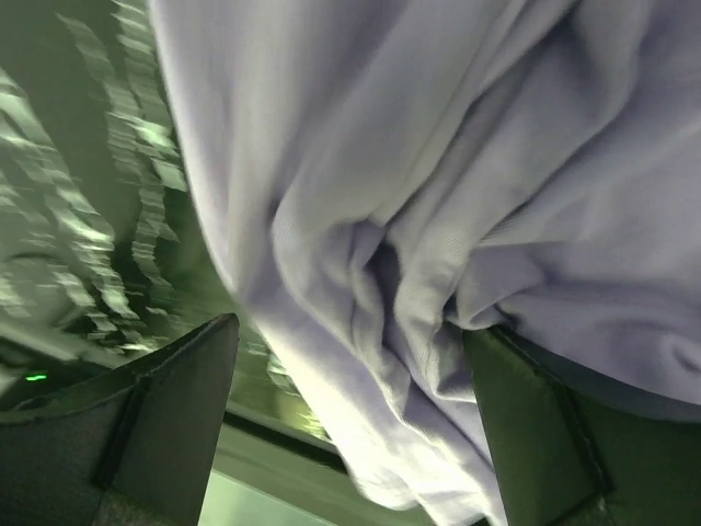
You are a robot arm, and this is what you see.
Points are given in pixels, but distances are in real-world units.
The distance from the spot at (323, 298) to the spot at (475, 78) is three inches.
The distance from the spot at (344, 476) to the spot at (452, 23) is eleven inches.
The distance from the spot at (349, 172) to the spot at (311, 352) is three inches.
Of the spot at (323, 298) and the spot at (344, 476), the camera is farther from the spot at (344, 476).
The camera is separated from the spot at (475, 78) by four inches.
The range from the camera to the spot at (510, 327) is five inches.
